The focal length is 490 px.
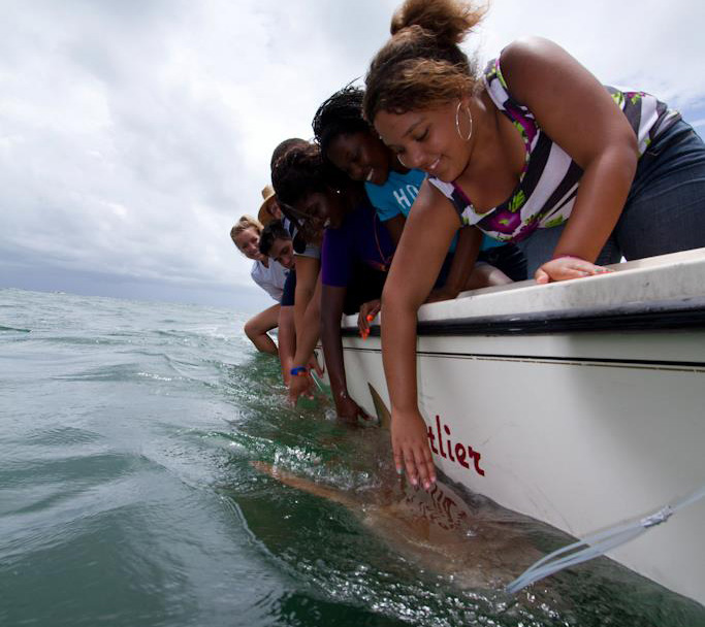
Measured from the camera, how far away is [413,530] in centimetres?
146

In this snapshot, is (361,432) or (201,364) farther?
(201,364)

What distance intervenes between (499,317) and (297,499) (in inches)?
36.7

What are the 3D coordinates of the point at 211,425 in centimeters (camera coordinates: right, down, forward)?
(-81, 64, 281)

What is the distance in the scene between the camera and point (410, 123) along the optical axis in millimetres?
1442

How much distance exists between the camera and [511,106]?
1.46 m

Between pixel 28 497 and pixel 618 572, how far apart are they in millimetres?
1825

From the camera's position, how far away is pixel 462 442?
1695 millimetres

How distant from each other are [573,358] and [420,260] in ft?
2.30

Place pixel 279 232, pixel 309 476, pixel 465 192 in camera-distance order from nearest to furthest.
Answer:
pixel 465 192 → pixel 309 476 → pixel 279 232

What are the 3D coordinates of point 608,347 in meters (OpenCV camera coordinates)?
(0.54, 0.07, 1.04)

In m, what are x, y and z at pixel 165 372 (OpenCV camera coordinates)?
(-1.82, 0.58, 4.78)

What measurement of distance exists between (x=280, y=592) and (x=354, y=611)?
0.19 metres

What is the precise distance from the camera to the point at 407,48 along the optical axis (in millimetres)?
1411

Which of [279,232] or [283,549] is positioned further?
[279,232]

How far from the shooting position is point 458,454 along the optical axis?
1.75 metres

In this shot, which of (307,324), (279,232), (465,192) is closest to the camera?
(465,192)

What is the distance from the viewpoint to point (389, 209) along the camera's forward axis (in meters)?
2.36

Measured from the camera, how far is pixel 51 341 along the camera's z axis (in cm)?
662

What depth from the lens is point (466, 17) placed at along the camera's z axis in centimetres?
146

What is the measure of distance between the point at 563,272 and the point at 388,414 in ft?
5.05

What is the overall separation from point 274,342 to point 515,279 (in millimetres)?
4856
